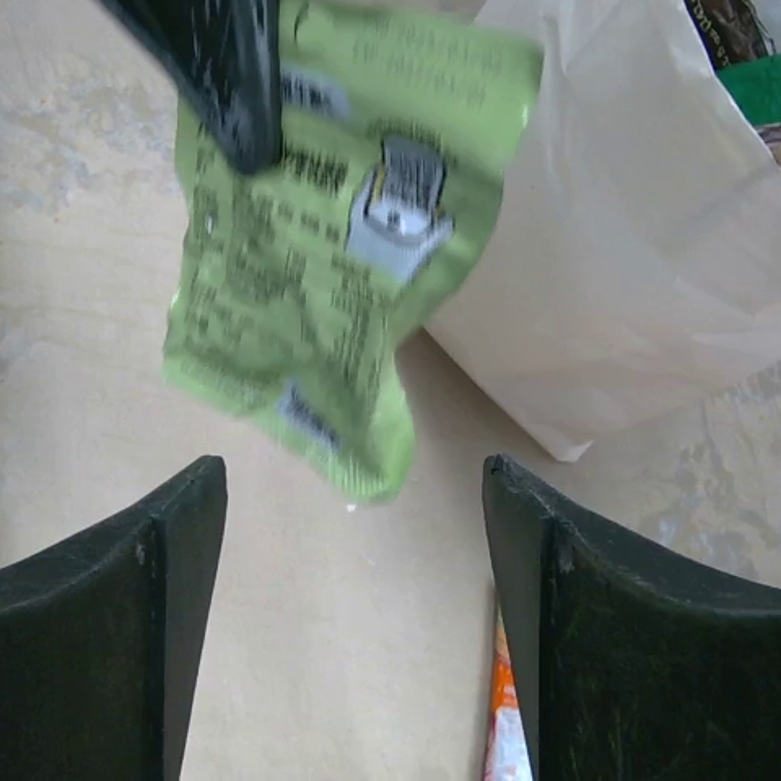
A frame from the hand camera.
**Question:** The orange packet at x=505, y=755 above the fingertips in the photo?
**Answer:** No.

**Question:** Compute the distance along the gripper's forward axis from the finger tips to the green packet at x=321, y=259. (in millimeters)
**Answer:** 22 millimeters.

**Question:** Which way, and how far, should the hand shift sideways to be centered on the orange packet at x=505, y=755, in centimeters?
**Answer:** 9.0 centimeters to the right.

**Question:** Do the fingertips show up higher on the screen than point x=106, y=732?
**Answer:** Yes.

